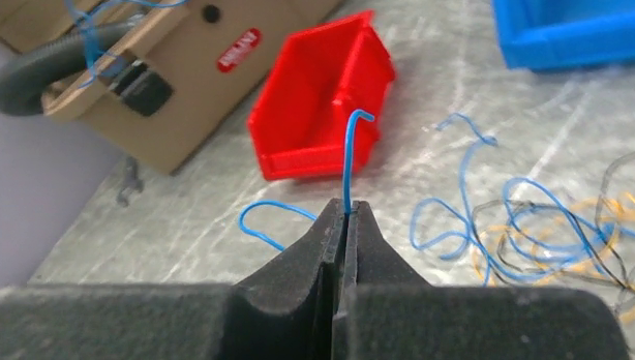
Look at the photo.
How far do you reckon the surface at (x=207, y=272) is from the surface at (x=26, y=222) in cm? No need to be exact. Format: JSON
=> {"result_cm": 42}
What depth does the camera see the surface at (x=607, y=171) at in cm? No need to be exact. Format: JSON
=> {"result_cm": 31}
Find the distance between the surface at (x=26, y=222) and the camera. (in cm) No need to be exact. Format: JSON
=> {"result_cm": 76}
